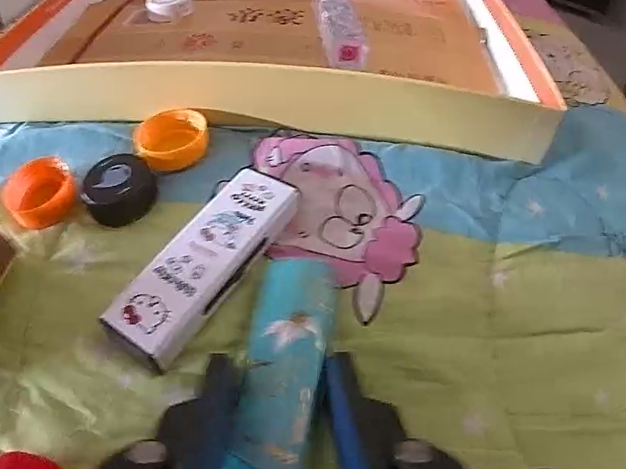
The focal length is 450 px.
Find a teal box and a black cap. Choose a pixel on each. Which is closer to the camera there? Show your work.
Teal box: pixel (264, 467), depth ≈ 10.1 cm
Black cap: pixel (119, 191), depth ≈ 15.7 cm
Comparison: 10.1 < 15.7
Answer: teal box
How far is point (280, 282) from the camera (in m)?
0.135
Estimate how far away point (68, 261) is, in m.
0.152
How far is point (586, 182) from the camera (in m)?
0.178
